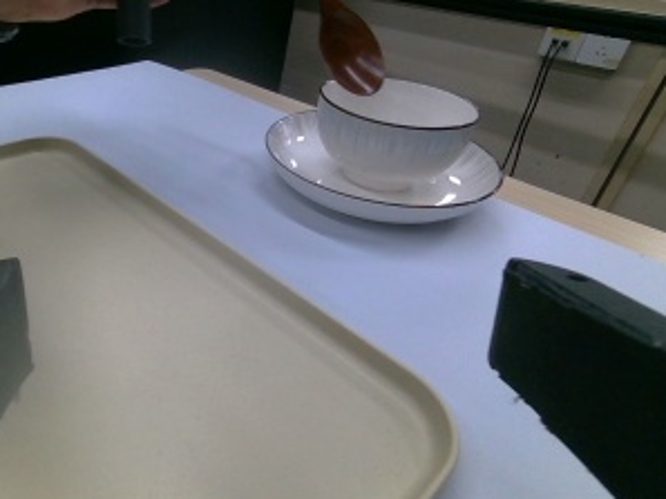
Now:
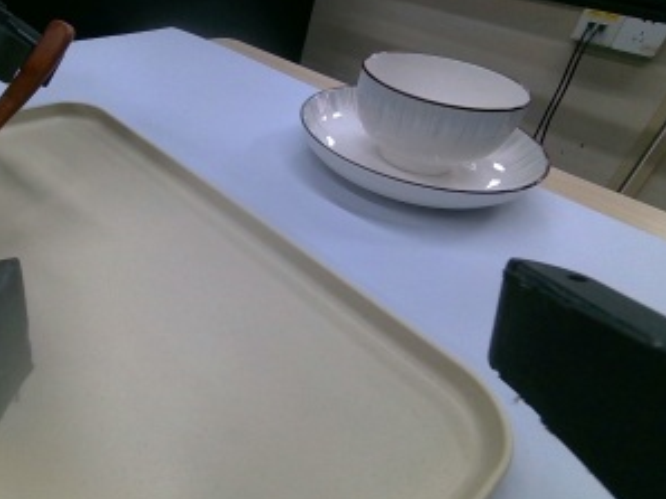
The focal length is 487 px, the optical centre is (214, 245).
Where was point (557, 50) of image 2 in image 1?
[525, 66]
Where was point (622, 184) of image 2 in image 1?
[600, 191]
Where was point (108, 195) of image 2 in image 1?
[78, 225]
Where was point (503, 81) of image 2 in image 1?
[454, 100]
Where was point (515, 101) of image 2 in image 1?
[463, 119]
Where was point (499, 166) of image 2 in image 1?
[456, 180]
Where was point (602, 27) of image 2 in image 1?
[565, 44]
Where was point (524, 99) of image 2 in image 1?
[472, 117]
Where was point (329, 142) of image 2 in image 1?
[292, 164]
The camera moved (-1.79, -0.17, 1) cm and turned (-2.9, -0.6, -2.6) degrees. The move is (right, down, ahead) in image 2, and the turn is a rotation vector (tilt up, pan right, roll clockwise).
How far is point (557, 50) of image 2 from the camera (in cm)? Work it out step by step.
In image 1: (525, 66)
Lens distortion: small
With the camera's turn undone = (525, 66) rotated by (2.9, 0.6, 2.6) degrees = (547, 51)
Parallax in x = 547 - 557 = -10 px
Pixels from centre = 547 - 214 = 333 px
Depth = (focal length * move right - pixels from centre * move ahead) / parallax = (487 * (-1.79) - 333 * 1) / (-10) = (-871.73 - 333) / (-10) = -1204.73 / (-10) = 120.5 cm
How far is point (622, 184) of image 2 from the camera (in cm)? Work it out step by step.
In image 1: (600, 191)
Lens distortion: small
With the camera's turn undone = (600, 191) rotated by (2.9, 0.6, 2.6) degrees = (613, 183)
Parallax in x = 613 - 622 = -9 px, too small to triangulate
Depth by eye ≈ 124.4 cm
